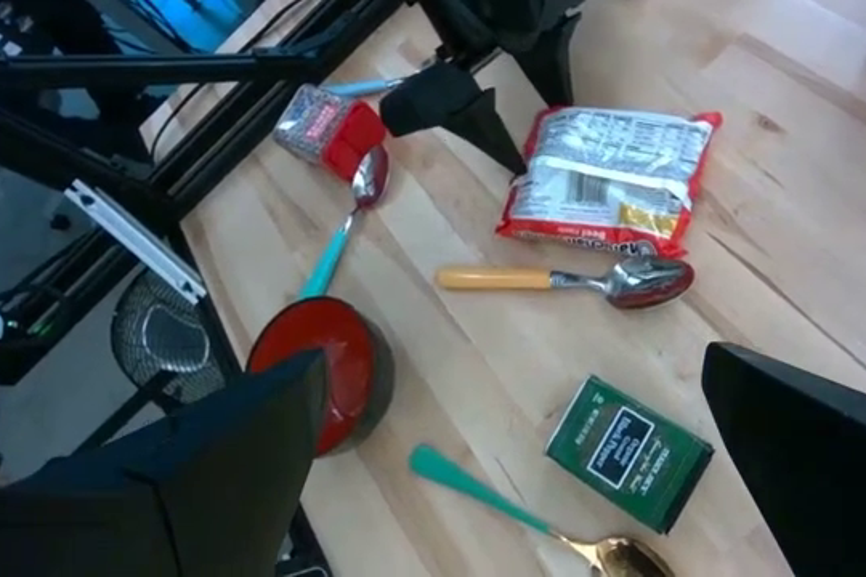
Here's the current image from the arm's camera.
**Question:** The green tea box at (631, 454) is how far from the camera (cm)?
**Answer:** Roughly 30.0 cm from the viewpoint.

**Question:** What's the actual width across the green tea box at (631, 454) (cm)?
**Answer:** Roughly 5.6 cm.

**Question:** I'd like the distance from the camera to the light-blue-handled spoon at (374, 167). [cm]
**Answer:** I'd estimate 46.5 cm.

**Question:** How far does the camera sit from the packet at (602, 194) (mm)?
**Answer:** Depth: 350 mm.

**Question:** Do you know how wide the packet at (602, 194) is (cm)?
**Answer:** About 11.5 cm, judging by the image.

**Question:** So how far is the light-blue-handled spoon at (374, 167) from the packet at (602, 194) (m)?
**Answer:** Somewhere around 0.215 m.

